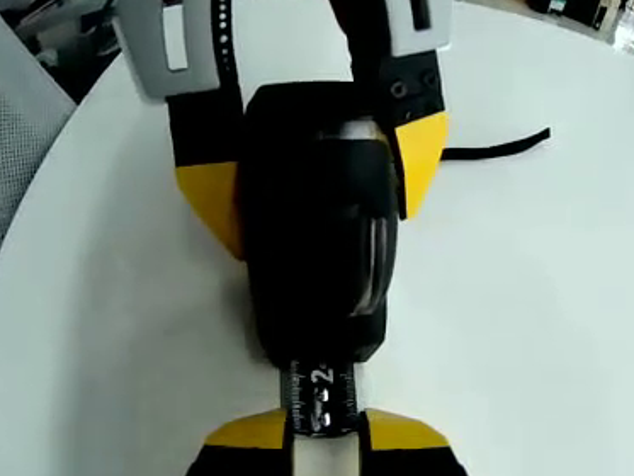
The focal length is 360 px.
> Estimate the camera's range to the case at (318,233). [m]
Depth: 0.096 m.
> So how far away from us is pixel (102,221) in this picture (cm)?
Somewhere near 18.3 cm.
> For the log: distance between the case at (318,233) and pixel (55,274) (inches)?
It's about 6.4 in.
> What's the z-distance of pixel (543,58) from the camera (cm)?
Roughly 34.3 cm from the viewpoint.
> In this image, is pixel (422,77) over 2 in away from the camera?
yes
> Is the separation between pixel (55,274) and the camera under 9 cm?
no
